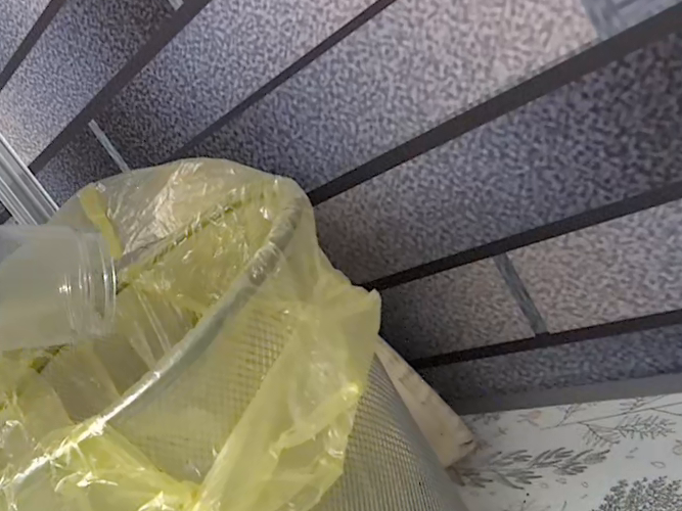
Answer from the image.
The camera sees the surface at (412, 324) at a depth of 66.5cm.
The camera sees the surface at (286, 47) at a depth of 56.3cm.
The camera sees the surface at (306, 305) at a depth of 31.2cm.
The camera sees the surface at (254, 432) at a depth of 28.2cm.
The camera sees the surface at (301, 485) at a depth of 28.3cm.
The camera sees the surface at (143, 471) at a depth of 26.7cm.
